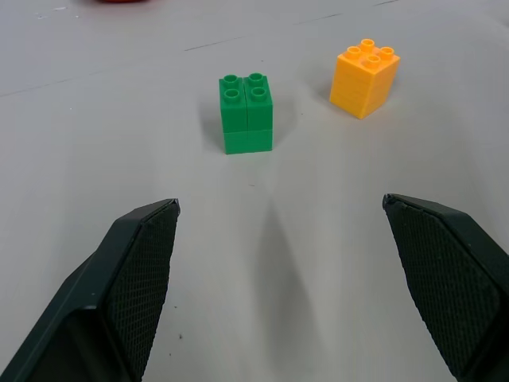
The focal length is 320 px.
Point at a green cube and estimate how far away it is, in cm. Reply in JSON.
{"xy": [234, 114], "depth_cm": 18.1}
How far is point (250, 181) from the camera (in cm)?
19.4
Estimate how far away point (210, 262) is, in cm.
16.0
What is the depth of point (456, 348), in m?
0.067
